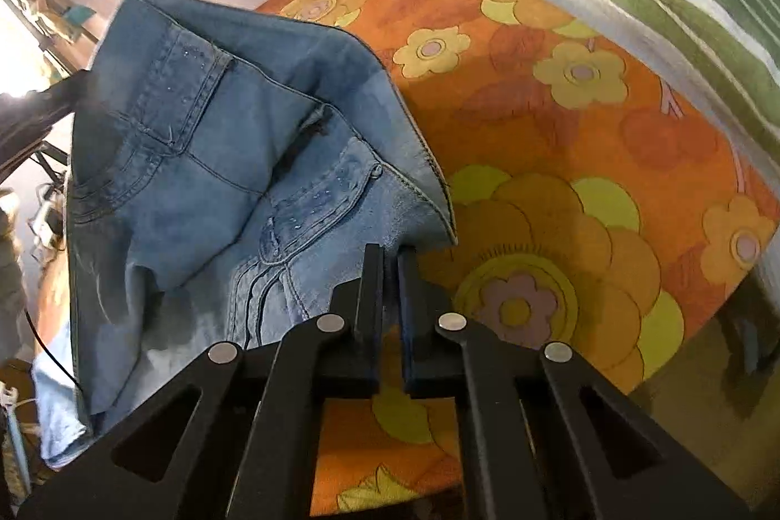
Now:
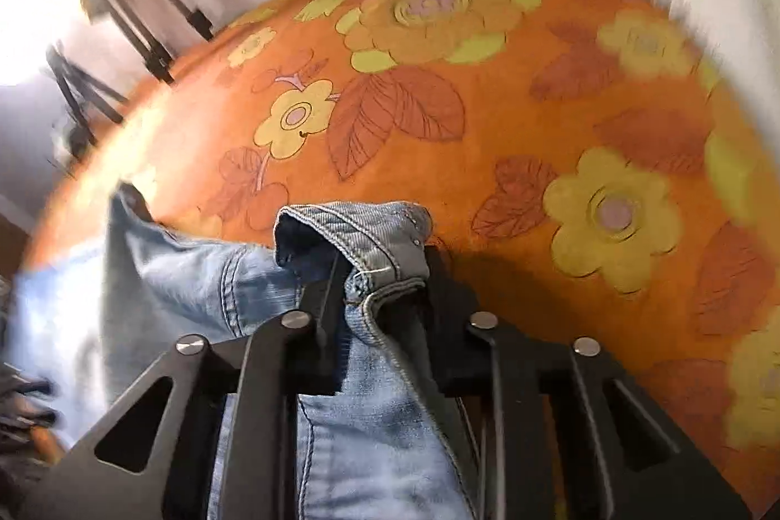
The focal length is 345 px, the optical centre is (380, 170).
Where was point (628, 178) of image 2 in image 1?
[434, 35]
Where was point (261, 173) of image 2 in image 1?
hidden
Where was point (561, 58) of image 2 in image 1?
[391, 5]
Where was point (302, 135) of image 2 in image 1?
hidden
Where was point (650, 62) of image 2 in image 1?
out of view
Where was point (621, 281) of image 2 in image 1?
[442, 69]
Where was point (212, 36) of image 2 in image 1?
hidden
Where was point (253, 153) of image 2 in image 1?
hidden
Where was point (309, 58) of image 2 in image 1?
hidden
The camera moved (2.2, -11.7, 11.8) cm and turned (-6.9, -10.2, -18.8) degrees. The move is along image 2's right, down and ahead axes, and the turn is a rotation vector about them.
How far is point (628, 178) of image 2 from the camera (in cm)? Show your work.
Match in image 1: (434, 35)
Lens distortion: too large to triangulate
Depth by eye ≈ 12.0 cm
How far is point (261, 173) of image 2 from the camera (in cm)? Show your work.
Match in image 1: hidden, so can't triangulate
Depth by eye ≈ 20.6 cm
